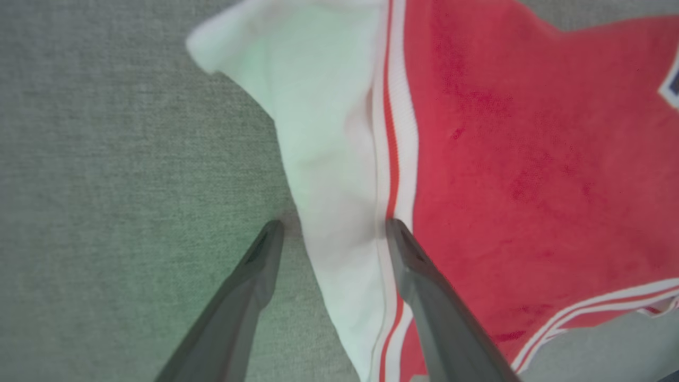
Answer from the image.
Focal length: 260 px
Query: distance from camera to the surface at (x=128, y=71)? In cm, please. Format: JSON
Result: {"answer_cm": 10.2}
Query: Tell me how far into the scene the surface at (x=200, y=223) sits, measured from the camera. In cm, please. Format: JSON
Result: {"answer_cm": 11.8}
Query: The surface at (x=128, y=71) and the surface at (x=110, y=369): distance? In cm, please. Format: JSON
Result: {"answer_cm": 14.5}
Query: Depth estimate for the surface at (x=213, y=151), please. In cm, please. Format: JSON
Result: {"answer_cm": 11.3}
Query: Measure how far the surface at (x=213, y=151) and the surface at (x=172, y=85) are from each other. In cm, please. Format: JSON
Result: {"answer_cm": 3.1}
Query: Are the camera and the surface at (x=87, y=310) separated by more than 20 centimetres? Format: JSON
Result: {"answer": false}
